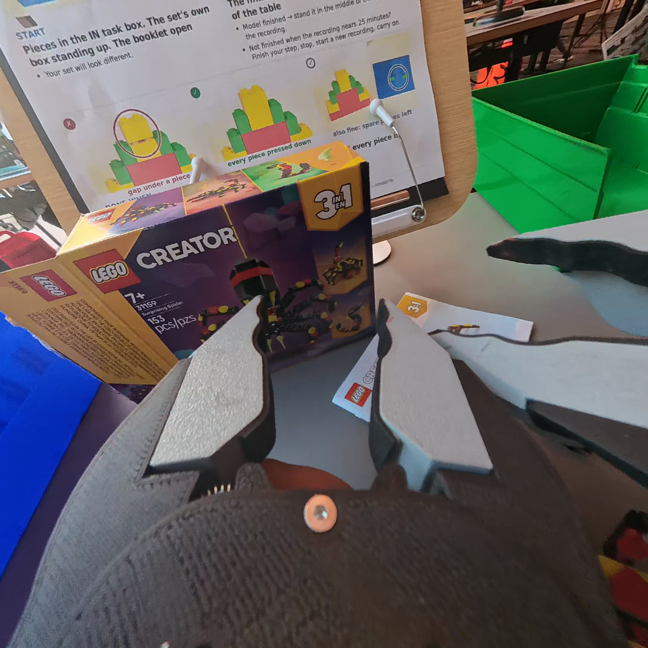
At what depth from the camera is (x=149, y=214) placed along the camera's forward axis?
138 mm

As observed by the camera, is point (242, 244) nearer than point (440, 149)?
Yes

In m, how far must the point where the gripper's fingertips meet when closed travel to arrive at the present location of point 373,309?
0.07

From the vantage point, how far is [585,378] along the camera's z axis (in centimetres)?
7.8

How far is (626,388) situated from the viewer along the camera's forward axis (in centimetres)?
7.1

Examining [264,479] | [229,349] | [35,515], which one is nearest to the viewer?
[264,479]

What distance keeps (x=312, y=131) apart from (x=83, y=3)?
157mm

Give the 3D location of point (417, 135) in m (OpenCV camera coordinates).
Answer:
(0.078, -0.158, 0.227)

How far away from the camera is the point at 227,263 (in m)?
0.15

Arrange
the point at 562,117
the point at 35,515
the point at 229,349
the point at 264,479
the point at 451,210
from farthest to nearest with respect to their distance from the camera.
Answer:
the point at 562,117
the point at 451,210
the point at 35,515
the point at 229,349
the point at 264,479

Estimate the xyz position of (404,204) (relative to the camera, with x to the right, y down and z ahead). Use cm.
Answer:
(7.0, -10.5, 23.7)

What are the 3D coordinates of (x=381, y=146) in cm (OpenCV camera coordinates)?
(4.7, -14.7, 22.6)

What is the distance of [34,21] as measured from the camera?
0.17 meters

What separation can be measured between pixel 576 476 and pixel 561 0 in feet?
17.53

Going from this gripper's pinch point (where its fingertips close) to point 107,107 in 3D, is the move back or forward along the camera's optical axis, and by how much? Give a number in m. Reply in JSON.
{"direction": "forward", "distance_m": 0.034}

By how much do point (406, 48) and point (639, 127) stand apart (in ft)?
1.16

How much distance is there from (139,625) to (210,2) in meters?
0.30

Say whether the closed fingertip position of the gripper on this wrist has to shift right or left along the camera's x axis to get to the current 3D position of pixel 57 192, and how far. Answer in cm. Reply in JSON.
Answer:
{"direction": "left", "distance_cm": 19.1}

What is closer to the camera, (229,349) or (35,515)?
(229,349)

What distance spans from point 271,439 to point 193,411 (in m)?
0.02

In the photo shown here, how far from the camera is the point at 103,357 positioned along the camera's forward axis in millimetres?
170

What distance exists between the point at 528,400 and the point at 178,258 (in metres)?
0.16

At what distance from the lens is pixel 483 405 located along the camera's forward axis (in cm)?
7.5

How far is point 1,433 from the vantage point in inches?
6.75

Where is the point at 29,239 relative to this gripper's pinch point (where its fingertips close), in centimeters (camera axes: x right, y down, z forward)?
(-235.7, -65.9, 202.4)

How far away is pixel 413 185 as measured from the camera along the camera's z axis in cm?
23.7

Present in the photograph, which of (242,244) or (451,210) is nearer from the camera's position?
(242,244)
